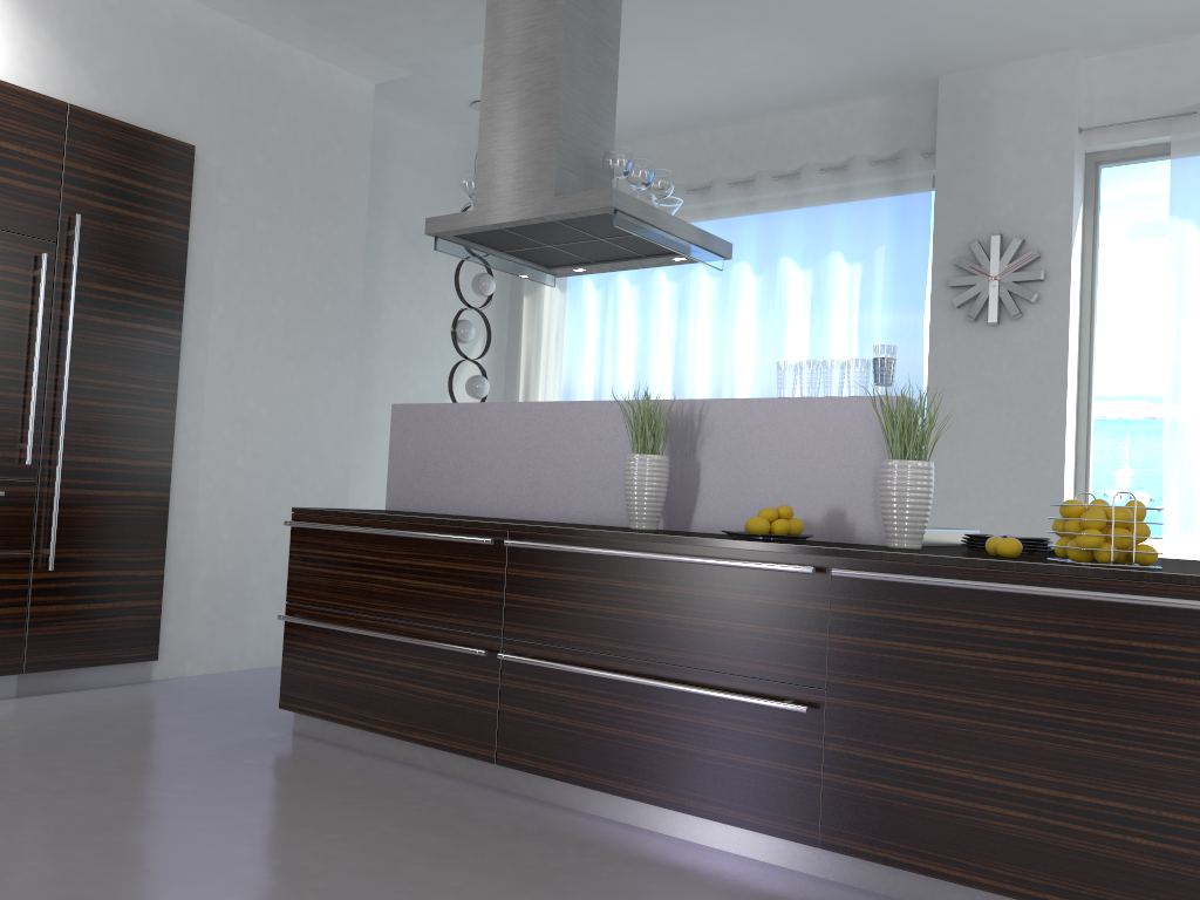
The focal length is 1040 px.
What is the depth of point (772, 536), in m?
3.061
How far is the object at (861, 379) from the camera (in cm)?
321.5
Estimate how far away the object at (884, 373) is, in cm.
316.7
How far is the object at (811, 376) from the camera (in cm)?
331.0
